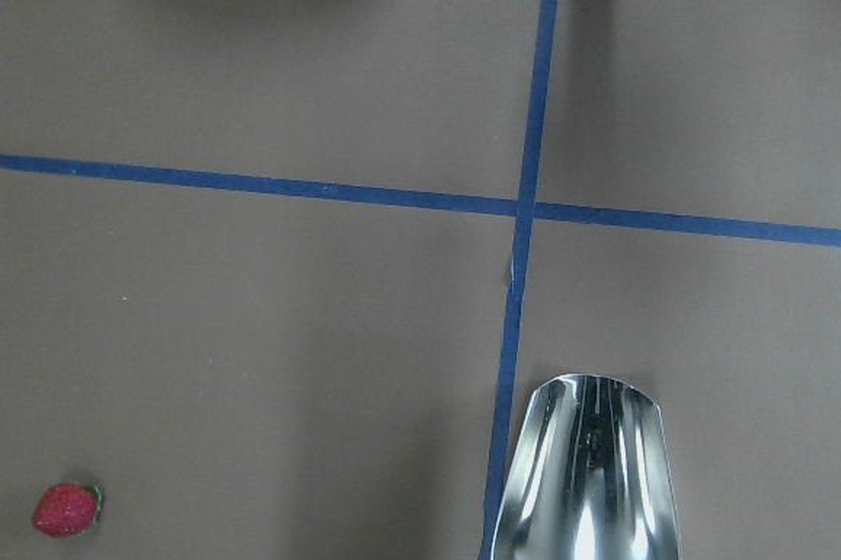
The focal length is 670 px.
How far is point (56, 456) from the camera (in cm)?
41.6
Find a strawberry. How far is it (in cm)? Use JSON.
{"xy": [66, 512], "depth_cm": 38.5}
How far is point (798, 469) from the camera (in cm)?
38.0
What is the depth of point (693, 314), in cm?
39.0
